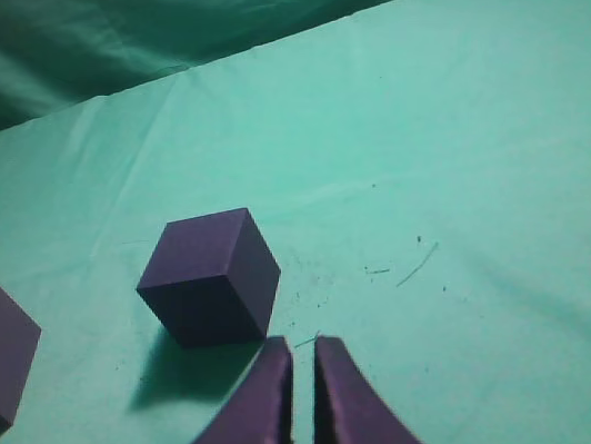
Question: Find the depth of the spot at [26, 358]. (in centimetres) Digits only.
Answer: 35.4

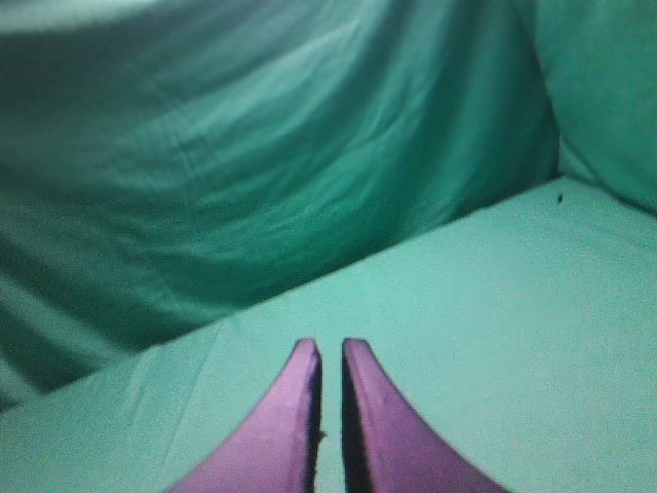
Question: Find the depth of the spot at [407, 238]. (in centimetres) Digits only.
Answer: 71.7

